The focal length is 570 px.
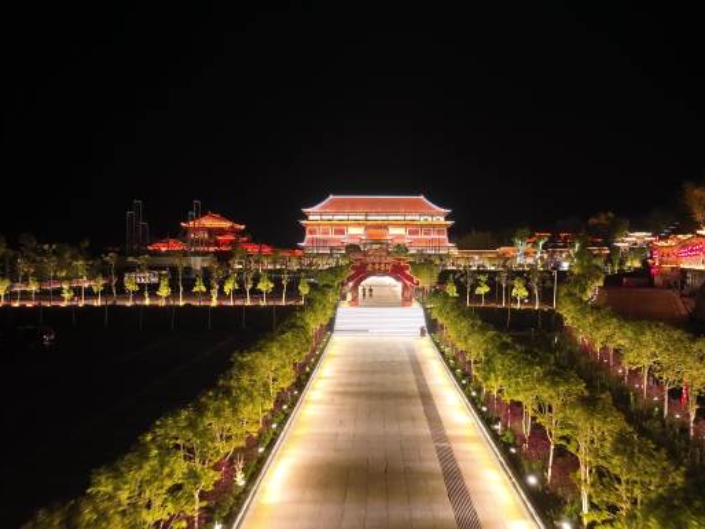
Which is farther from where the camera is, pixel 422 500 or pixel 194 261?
pixel 194 261

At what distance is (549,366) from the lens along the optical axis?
502 inches

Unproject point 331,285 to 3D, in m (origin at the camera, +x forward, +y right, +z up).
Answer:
(38.56, -1.38, -1.41)

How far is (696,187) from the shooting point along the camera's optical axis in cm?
5174

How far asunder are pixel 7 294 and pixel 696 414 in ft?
154

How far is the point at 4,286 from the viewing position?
132 feet

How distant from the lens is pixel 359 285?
38543 millimetres

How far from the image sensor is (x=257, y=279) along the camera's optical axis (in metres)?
50.4

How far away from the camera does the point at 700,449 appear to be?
13426 millimetres

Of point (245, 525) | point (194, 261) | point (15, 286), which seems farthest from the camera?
point (194, 261)

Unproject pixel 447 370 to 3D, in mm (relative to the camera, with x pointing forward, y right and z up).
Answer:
(21464, 3621, -4035)

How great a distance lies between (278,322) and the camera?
33.5m

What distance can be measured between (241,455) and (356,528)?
11.1ft

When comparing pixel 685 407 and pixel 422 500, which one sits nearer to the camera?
pixel 422 500

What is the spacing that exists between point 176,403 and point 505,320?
21.4m

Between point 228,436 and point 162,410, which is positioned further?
point 162,410

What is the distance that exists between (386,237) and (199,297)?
97.0ft

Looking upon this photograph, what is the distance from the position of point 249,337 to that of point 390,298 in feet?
50.1

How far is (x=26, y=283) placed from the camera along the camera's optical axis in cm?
5095

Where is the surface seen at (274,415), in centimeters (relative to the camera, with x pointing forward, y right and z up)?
(1532, -209, -406)

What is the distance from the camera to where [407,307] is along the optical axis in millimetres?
36666

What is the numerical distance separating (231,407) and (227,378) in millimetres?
1996

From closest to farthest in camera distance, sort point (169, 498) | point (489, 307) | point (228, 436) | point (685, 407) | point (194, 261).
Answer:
1. point (169, 498)
2. point (228, 436)
3. point (685, 407)
4. point (489, 307)
5. point (194, 261)
